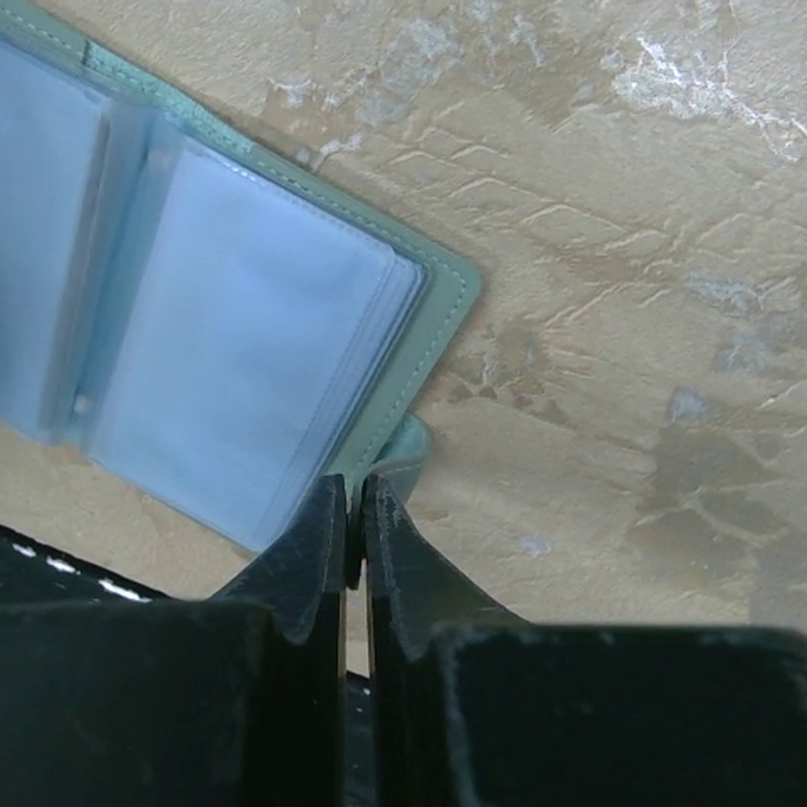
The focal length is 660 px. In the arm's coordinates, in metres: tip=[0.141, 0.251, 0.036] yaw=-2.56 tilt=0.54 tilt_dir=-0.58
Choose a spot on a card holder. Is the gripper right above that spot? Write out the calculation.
Card holder: pixel (121, 276)
Where the gripper would land: (378, 454)
Error right in the picture ≈ -0.066 m
Error up in the picture ≈ 0.043 m
Picture right, in the arm's axes = (cos(yaw), sin(yaw)) = (cos(-2.56), sin(-2.56)) = (-0.836, -0.549)
Picture up, in the arm's axes = (-sin(yaw), cos(yaw)) = (0.549, -0.836)
Move = error right · picture right + error up · picture up = -0.066 · (-0.836, -0.549) + 0.043 · (0.549, -0.836) = (0.079, 0.000) m
Goal = tip + move = (0.141, 0.251) + (0.079, 0.000) = (0.220, 0.251) m
Length of the move = √(0.079² + 0.000²) = 0.079 m
Lined up (within 0.02 m)? 0.079 ≥ 0.02, so no
